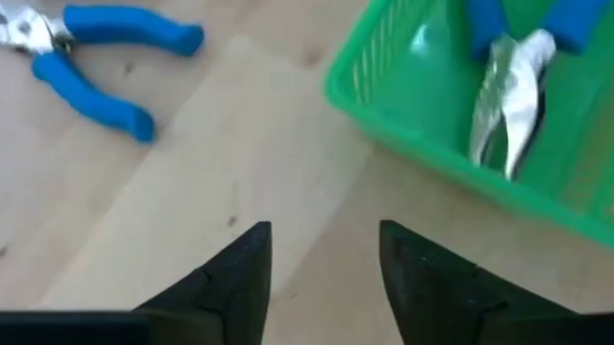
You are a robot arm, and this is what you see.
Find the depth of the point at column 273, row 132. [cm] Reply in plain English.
Approximately 18 cm.
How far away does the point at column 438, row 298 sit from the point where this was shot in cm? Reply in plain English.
Close to 7 cm.
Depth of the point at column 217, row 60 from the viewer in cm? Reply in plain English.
The camera is 19 cm from the point at column 217, row 60.
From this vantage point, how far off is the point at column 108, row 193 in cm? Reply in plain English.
Estimated at 18 cm.
